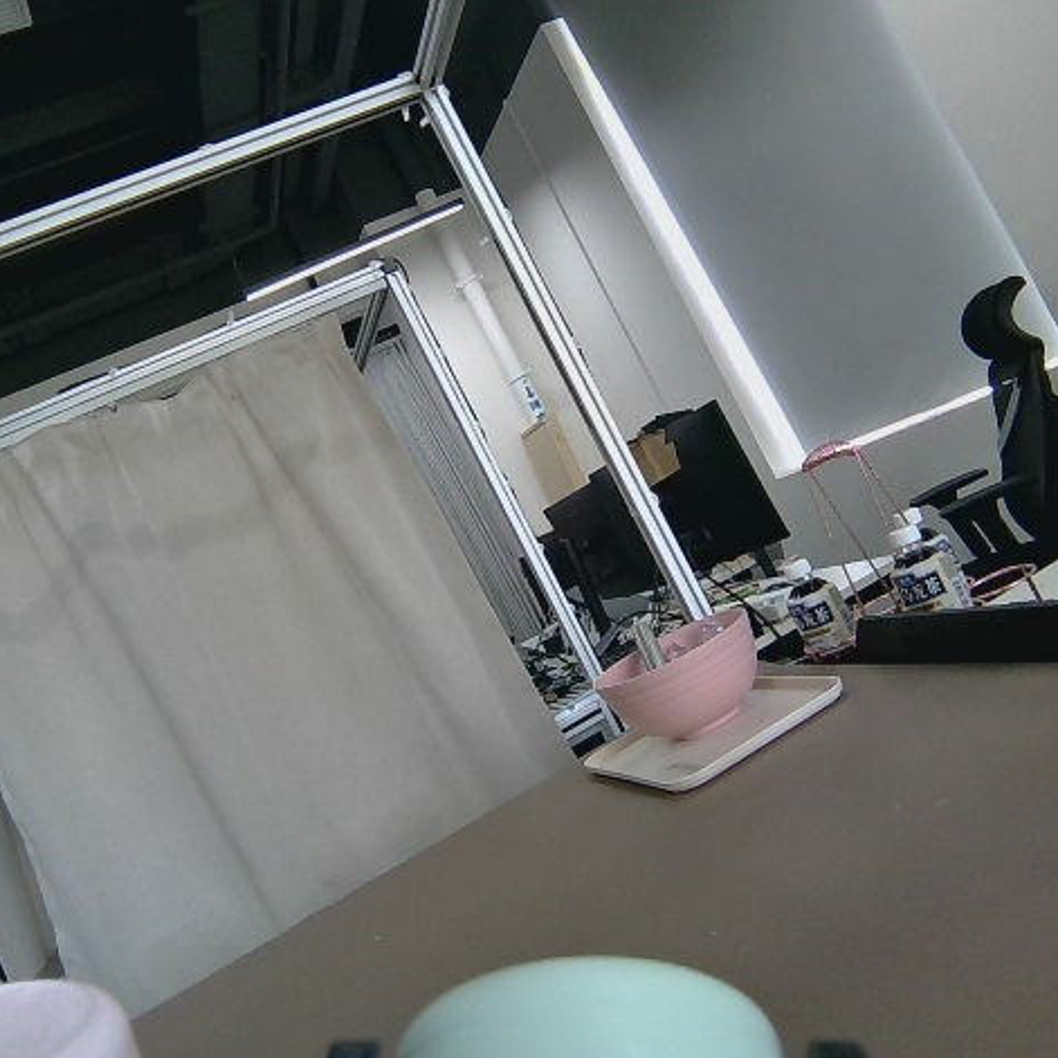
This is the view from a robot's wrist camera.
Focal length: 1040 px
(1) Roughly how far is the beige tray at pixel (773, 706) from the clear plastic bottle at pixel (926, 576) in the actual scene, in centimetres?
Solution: 21 cm
